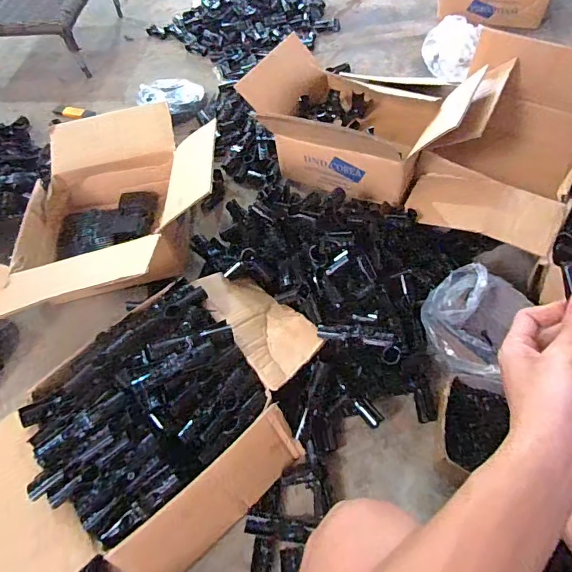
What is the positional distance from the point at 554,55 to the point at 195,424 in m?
1.05

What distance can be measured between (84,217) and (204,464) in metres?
0.70

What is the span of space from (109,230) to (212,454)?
62.9 cm

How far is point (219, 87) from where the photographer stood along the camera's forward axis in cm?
130.8

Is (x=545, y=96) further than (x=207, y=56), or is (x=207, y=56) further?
(x=207, y=56)

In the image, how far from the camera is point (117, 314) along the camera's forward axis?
971 millimetres

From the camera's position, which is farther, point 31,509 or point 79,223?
point 79,223

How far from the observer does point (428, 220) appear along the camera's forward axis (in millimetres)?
898

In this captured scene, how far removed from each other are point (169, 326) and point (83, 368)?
0.493 feet

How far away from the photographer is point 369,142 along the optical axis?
0.91 m

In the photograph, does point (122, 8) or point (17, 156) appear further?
point (122, 8)

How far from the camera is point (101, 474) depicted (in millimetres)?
672

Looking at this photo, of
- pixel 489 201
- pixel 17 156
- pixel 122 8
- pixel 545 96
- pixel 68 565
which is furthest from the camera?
pixel 122 8

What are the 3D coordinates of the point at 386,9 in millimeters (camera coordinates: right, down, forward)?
(366, -1005, 1468)

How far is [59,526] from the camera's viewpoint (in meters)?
0.66

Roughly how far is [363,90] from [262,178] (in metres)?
0.35

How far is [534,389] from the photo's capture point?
1.088 feet

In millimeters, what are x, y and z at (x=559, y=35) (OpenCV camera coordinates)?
(864, -793, 1286)

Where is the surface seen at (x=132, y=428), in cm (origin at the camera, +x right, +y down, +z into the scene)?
(-22.7, 20.5, 68.6)

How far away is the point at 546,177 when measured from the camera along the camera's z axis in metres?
1.08

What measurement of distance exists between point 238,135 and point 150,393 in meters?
0.76

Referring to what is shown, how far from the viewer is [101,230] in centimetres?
107.3

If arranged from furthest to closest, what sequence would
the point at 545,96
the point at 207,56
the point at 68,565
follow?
1. the point at 207,56
2. the point at 545,96
3. the point at 68,565
